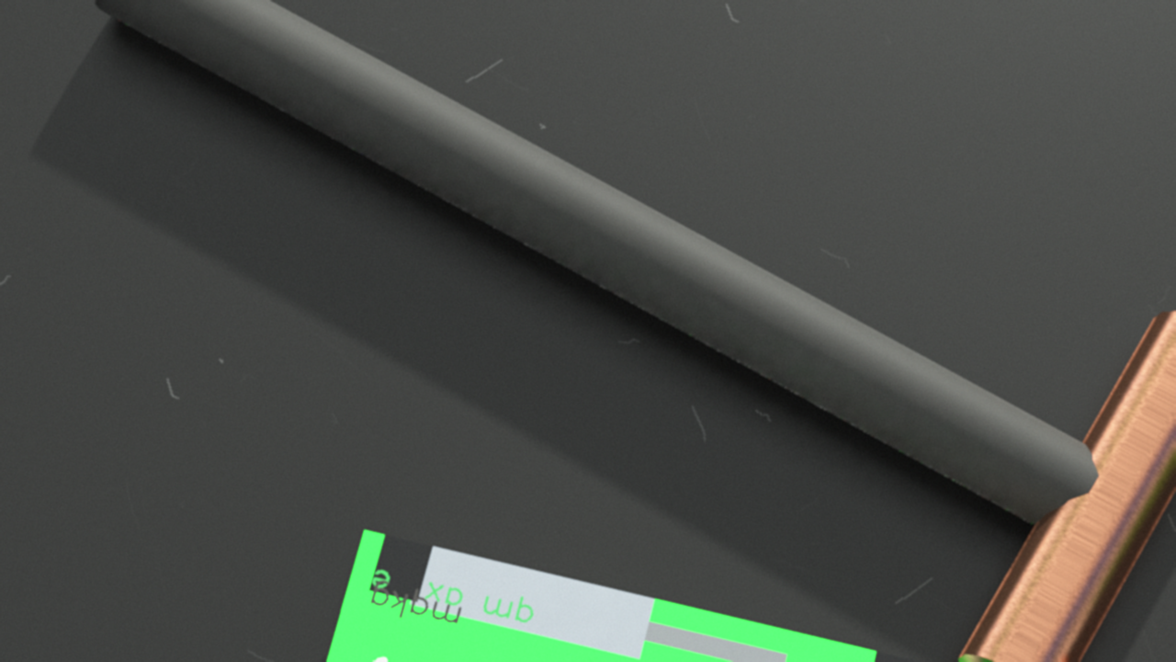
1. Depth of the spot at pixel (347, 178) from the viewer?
About 875 millimeters from the camera.
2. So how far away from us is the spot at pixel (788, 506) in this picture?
The depth is 839 millimeters.
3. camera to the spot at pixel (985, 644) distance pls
Roughly 801 millimeters from the viewpoint.
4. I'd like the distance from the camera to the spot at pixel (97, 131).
That's 880 millimeters.
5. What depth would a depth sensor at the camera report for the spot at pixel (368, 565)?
Roughly 816 millimeters.
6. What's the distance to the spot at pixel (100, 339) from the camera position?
Roughly 856 millimeters from the viewpoint.
